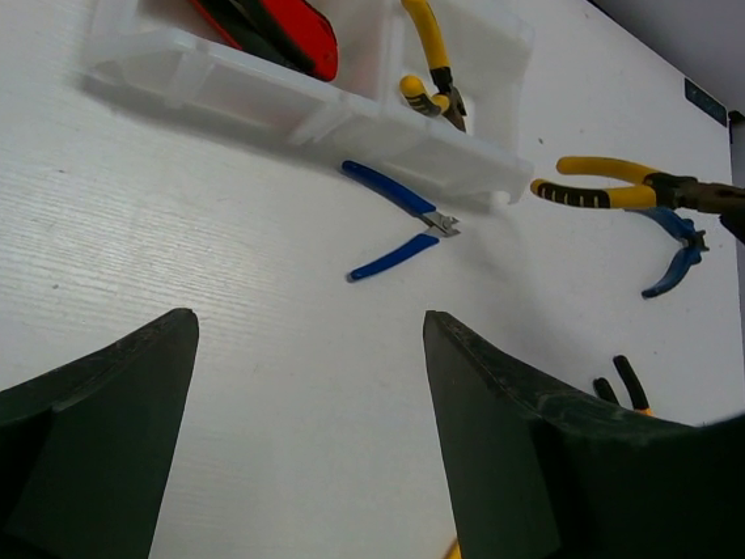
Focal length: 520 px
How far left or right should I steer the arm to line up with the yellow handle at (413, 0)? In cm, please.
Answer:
right 6 centimetres
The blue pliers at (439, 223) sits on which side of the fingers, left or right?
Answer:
right
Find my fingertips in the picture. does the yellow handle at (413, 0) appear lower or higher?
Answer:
higher
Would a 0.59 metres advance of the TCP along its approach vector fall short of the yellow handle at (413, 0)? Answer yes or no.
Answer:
no
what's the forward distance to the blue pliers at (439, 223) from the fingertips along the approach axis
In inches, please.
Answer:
9 inches
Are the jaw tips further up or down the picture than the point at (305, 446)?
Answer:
up
